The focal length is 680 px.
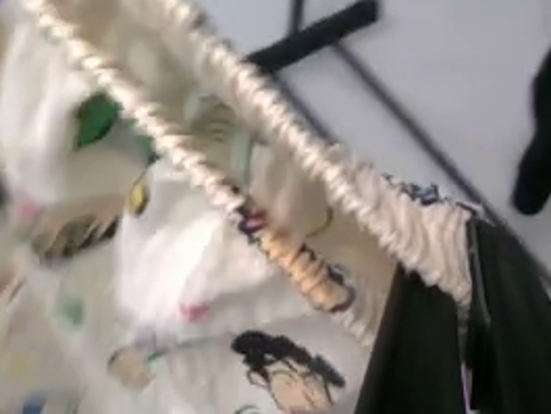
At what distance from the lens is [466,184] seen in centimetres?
116.6

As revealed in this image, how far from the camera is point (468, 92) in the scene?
126.2 centimetres

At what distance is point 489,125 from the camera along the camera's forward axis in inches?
48.44

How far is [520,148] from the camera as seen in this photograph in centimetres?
121.2

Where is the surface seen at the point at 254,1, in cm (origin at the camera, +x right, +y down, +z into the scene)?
(-3.2, -38.4, 132.6)

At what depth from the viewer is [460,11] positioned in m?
1.351

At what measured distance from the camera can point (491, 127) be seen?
4.031 ft

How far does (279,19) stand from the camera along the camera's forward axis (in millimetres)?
1308

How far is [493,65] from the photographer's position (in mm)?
1295

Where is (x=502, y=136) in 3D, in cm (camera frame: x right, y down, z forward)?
(42.2, -13.4, 122.2)

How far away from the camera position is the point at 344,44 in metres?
1.287
